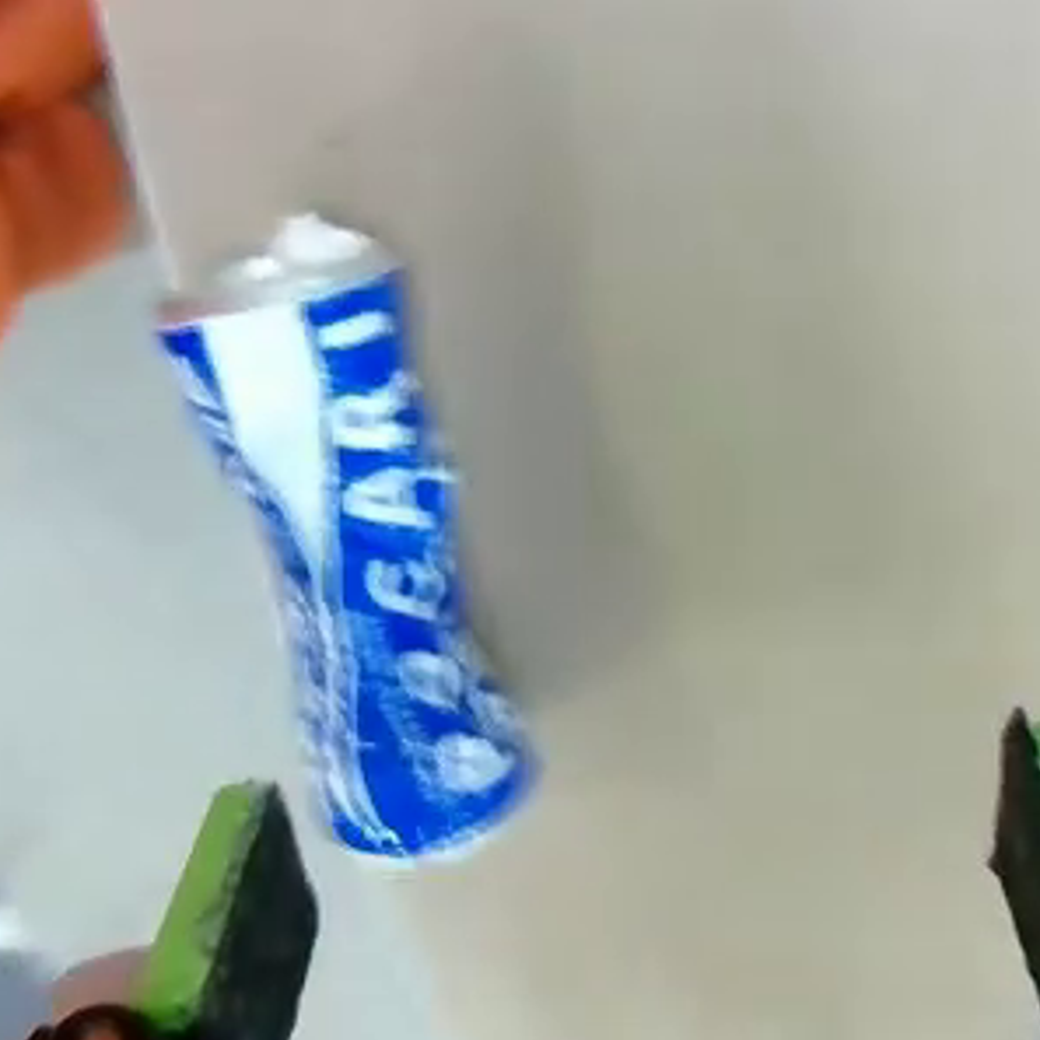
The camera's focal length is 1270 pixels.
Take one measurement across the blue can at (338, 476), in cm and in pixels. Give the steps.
Physical size ≈ 13.8 cm
Edges: (260, 247), (466, 846)
Apparent size = √((466 - 260)² + (846 - 247)²) = 633 px
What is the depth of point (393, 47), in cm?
25.6
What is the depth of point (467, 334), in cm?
27.6
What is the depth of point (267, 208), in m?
0.271
